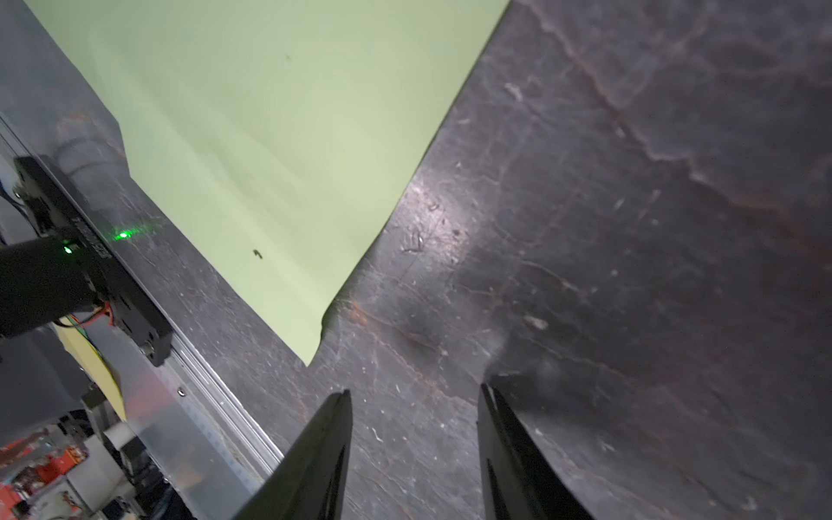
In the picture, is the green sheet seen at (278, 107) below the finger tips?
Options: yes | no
no
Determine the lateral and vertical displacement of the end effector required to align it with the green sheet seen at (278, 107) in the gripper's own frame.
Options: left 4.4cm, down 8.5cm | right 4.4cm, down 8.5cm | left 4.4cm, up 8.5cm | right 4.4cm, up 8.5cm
left 4.4cm, up 8.5cm
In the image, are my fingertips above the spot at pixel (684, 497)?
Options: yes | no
yes
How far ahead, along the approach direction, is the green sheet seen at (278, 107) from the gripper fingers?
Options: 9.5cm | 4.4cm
4.4cm
